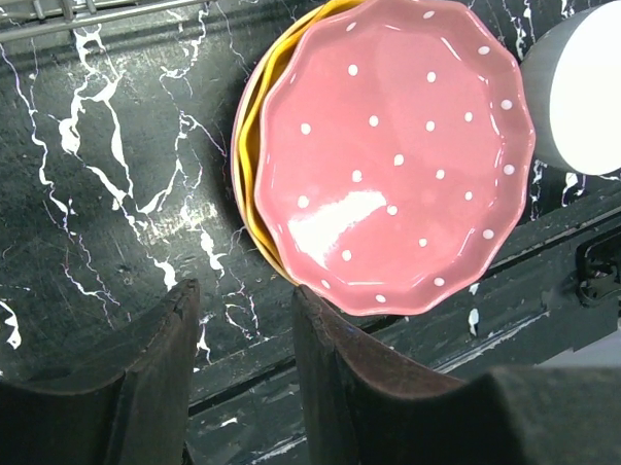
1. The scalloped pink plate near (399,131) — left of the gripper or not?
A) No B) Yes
A)
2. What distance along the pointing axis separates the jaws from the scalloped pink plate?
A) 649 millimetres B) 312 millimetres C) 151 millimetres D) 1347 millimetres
C)
